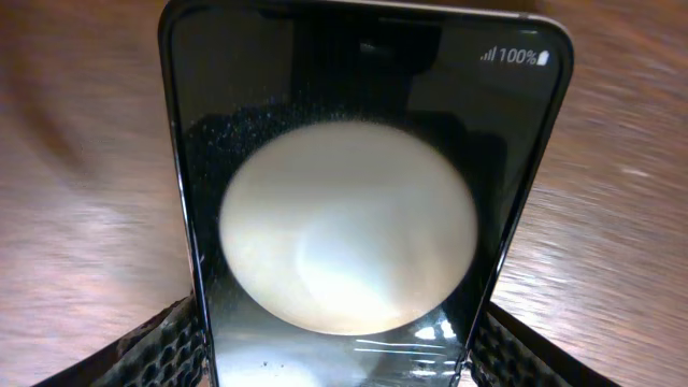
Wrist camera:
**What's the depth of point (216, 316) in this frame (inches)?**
approximately 3.3 in

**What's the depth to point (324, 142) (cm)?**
approximately 6.4 cm

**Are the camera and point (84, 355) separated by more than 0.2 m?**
no

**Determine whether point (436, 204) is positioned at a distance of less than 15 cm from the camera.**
yes

